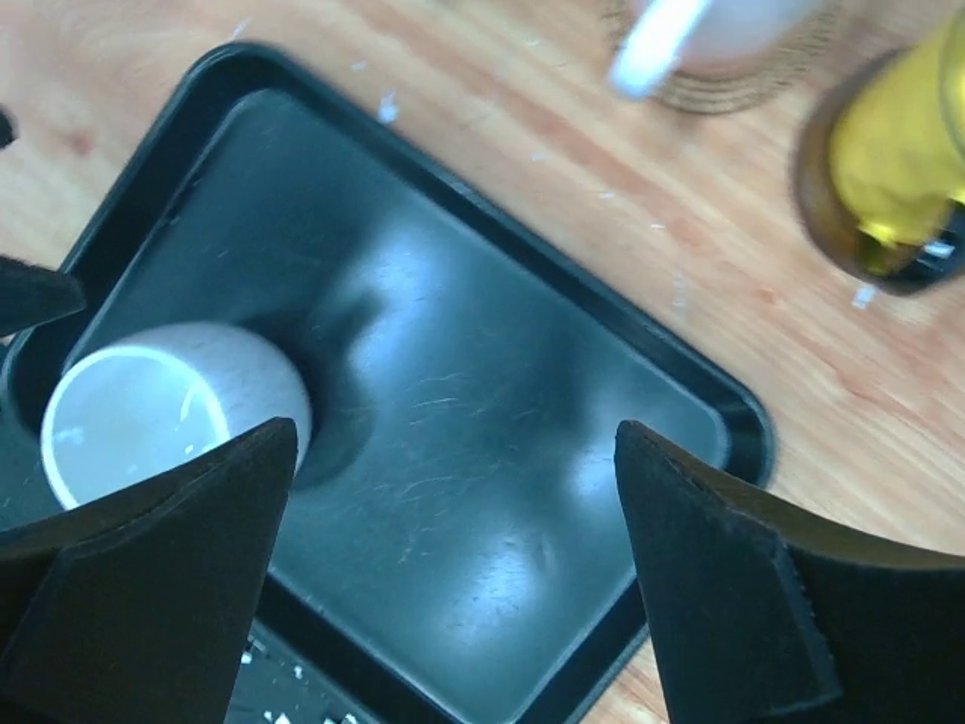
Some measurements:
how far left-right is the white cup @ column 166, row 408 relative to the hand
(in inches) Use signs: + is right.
-5.4
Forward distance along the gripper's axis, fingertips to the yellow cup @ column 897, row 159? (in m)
0.116
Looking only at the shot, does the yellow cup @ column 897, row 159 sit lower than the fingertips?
no
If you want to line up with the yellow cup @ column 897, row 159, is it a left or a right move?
right
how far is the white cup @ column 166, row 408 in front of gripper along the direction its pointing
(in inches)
3.0
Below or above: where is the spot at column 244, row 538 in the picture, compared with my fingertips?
below
